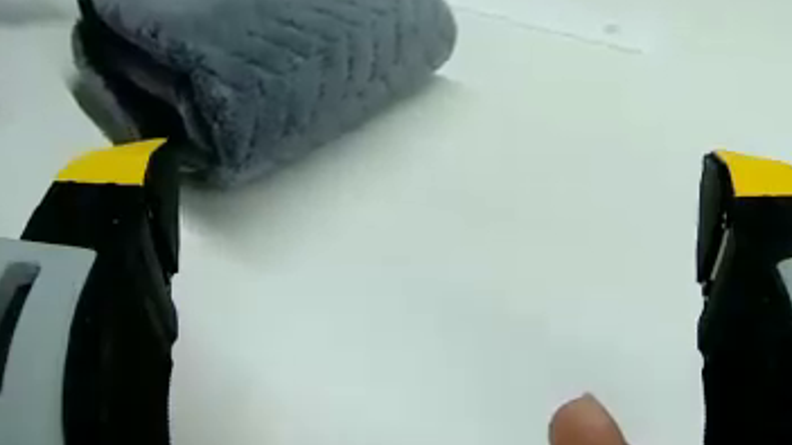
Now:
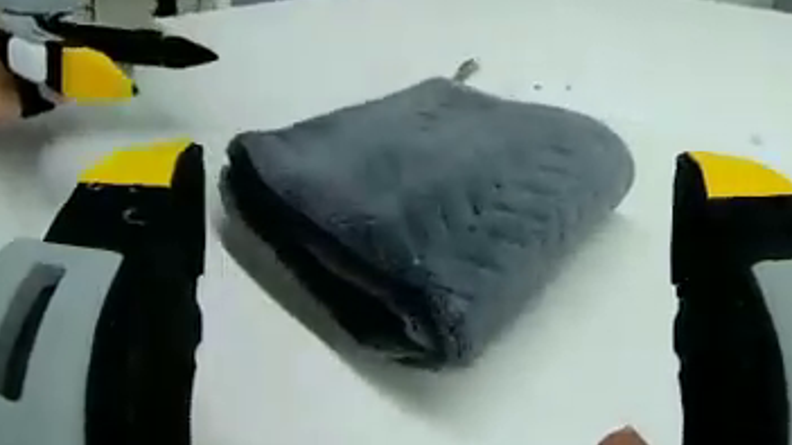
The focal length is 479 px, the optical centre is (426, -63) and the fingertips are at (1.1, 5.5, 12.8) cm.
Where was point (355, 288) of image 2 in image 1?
[151, 94]
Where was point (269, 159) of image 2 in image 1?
out of view
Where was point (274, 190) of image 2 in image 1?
[100, 17]
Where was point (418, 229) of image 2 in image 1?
[201, 26]
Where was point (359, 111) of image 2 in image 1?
out of view
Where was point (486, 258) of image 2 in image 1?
[265, 62]
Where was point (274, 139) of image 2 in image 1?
out of view
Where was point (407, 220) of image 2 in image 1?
[193, 20]
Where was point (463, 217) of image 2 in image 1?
[245, 23]
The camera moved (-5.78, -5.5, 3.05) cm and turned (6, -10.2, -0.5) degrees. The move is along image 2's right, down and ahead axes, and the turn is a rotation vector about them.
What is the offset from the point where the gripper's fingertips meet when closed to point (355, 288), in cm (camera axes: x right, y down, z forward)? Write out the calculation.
Match in image 1: (151, 94)
Lens distortion: too large to triangulate
Estimated depth ≈ 15.7 cm
Right of the camera ≈ -2.9 cm
Down from the camera ≈ 14.5 cm
From the fingertips = (right, down, depth) - fingertips = (-2.9, 14.5, 15.7) - (1.1, 5.5, 12.8) = (-4.0, 9.0, 2.9) cm
Would the fingertips close on that exact spot? no
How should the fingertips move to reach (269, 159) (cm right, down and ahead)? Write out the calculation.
Match in image 1: out of view, so can't triangulate
Estimated depth ≈ 20.8 cm
Right of the camera ≈ -7.7 cm
Down from the camera ≈ 10.9 cm
From the fingertips = (right, down, depth) - fingertips = (-7.7, 10.9, 20.8) - (1.1, 5.5, 12.8) = (-8.8, 5.4, 8.0) cm
Would the fingertips close on that exact spot? no
